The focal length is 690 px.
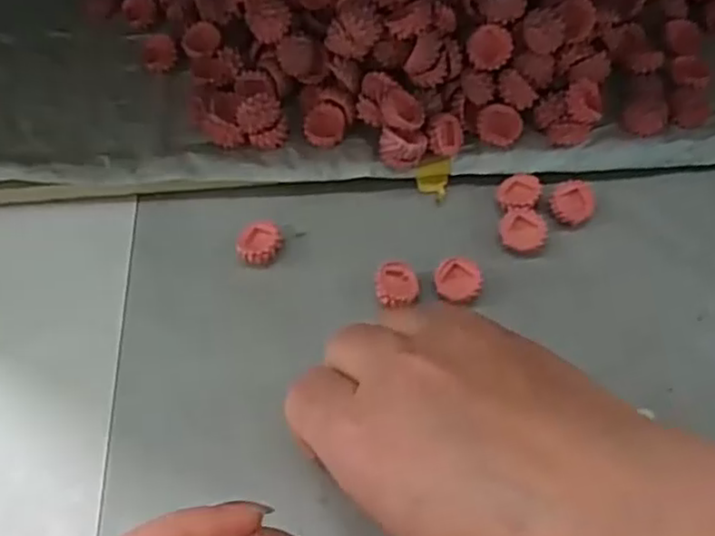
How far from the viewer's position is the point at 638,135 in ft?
1.052

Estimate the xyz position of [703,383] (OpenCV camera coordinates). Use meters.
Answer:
(0.139, 0.046, 0.275)

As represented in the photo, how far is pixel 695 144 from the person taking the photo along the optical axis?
320mm

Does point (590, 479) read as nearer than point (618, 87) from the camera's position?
Yes

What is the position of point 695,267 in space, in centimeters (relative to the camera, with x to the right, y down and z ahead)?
(15.0, 0.0, 30.4)

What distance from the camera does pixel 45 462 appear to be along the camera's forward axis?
0.878ft

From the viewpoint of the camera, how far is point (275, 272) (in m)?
0.306

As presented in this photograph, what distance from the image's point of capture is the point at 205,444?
0.272m

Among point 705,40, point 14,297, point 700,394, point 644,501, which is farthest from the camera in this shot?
point 705,40

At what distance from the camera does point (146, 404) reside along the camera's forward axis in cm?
28.0

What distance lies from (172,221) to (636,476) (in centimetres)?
23.2

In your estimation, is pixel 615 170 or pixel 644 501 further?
pixel 615 170

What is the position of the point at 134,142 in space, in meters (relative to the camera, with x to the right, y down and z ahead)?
(-0.106, -0.059, 0.329)

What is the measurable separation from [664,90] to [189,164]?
226 millimetres

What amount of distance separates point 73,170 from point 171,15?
0.333 feet

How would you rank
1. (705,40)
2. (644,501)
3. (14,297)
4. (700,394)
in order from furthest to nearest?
(705,40) → (14,297) → (700,394) → (644,501)

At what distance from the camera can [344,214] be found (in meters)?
0.323

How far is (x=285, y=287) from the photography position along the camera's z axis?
0.301 meters

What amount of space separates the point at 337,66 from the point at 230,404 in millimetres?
155

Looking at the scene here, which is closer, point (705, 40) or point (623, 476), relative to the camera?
point (623, 476)

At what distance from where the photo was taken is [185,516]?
18.4 centimetres

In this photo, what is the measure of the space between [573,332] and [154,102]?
0.746 feet

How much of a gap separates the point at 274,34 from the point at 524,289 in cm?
16.1
